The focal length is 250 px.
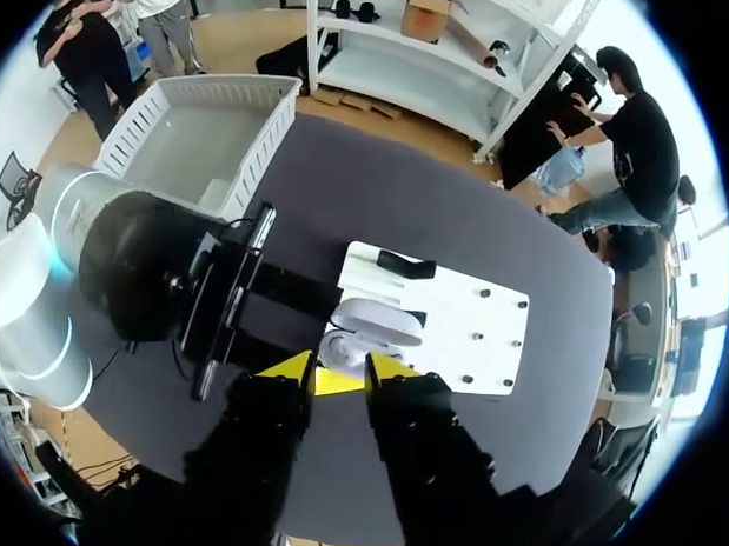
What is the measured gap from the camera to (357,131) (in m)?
0.35

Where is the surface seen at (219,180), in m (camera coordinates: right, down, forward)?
(-0.210, -0.135, 0.302)

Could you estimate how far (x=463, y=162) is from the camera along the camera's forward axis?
128.8 cm

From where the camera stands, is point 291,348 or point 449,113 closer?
point 291,348

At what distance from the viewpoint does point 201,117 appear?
0.32m

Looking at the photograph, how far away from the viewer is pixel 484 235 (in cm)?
34.8

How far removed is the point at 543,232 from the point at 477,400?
319mm

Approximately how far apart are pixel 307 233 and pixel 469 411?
331 millimetres

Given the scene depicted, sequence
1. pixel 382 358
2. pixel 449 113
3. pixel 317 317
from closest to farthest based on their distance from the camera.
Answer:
pixel 382 358, pixel 317 317, pixel 449 113

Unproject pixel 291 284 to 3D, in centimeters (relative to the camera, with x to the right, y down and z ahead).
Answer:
(-4.2, 0.7, 14.0)

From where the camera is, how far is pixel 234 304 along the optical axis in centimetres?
13.1

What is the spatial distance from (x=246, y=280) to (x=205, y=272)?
0.03m

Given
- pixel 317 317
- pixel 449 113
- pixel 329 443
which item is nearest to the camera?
pixel 317 317

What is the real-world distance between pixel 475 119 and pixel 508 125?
0.801ft

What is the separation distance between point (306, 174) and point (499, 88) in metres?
1.68

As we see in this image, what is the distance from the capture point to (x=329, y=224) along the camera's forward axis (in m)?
0.31

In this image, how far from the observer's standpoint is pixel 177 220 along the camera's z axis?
9.1cm

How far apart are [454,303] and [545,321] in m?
0.20

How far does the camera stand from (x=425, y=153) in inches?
14.26

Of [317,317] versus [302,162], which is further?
[302,162]

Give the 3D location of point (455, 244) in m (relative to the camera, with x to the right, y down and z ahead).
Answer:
(0.129, -0.040, 0.336)

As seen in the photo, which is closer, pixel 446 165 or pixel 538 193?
pixel 446 165

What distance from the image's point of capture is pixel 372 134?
35.3 cm
